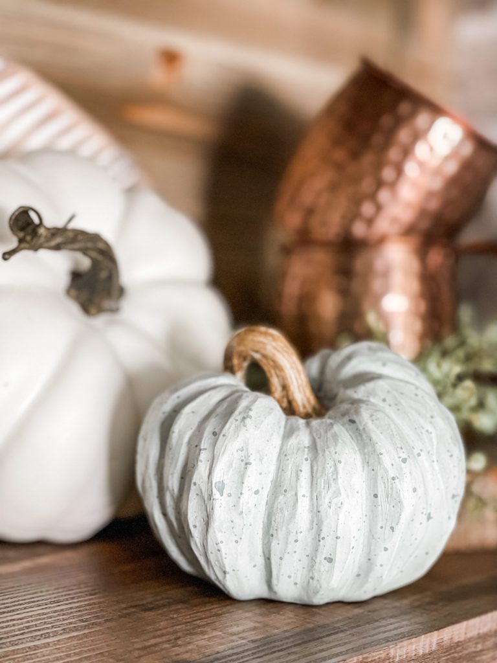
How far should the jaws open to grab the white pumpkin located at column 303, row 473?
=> roughly 9.8 cm
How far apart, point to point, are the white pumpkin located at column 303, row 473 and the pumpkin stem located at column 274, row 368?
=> I'd say 5.1 cm.
